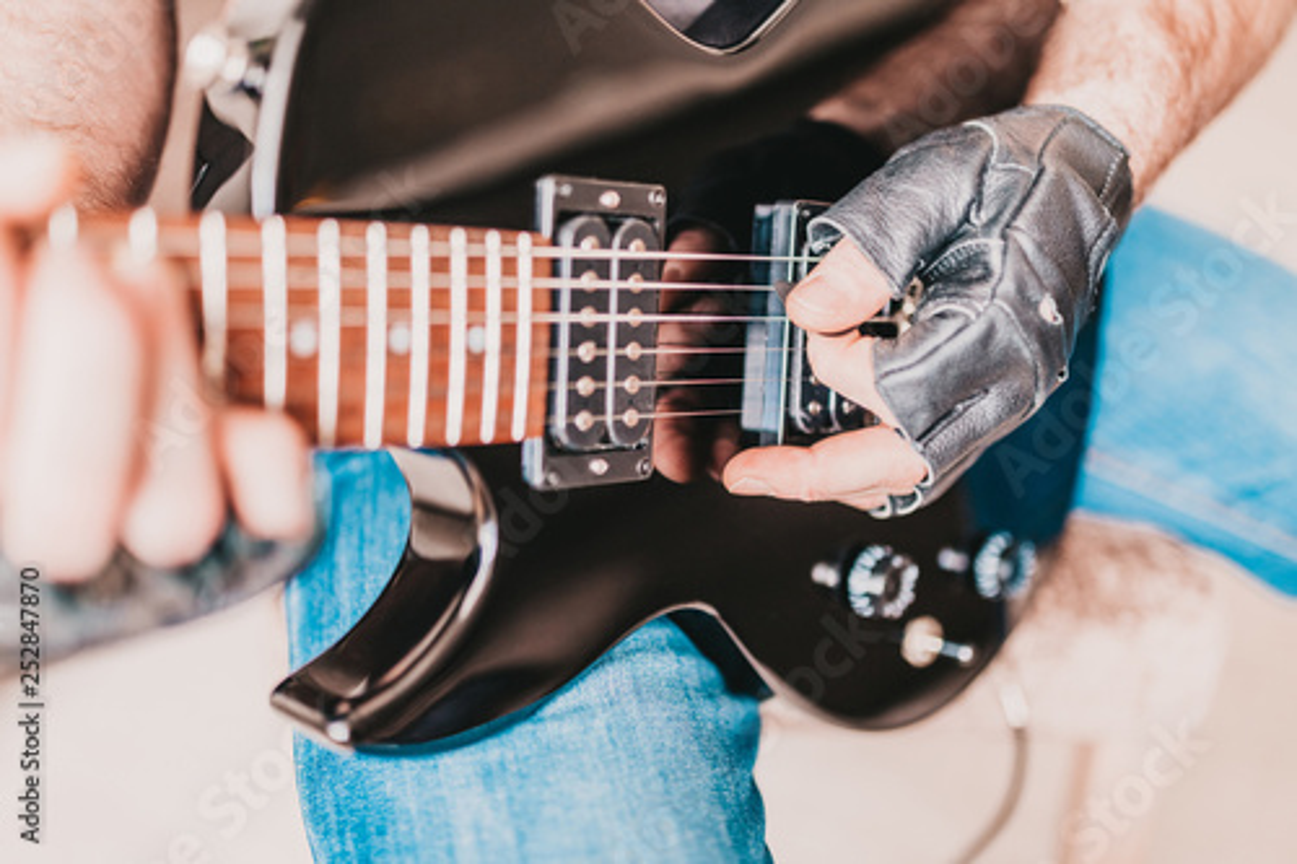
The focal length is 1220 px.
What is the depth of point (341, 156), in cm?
30.3
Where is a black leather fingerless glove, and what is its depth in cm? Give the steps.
Pixel: (987, 273)
Opposite edges: (904, 512), (1038, 107)
Apparent size = √((1038 - 904)² + (512 - 107)²) = 427 px
Actual size ≈ 13.3 cm
Depth = focal length · actual size / apparent size = 1220 · 13.3 / 427 = 38.0 cm
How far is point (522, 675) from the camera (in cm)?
34.9
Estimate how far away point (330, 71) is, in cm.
30.3
